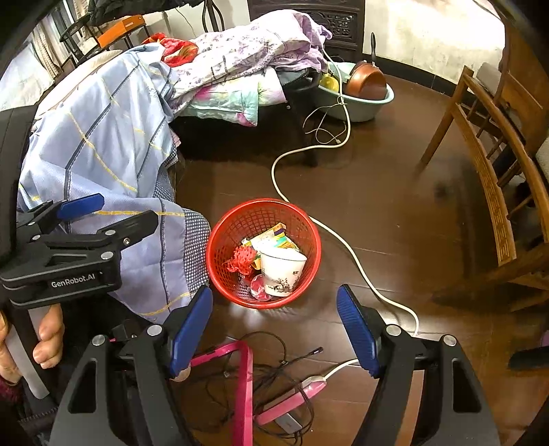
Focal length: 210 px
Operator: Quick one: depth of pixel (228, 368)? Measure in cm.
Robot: 43.8
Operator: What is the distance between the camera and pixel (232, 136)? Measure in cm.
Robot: 75.3
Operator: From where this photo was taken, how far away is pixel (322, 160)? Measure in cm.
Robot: 65.7
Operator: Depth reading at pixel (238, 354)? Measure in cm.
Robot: 45.4
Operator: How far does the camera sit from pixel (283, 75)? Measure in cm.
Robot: 38.6
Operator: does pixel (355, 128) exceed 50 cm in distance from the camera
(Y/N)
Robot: Y
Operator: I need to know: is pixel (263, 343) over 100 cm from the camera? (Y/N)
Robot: N
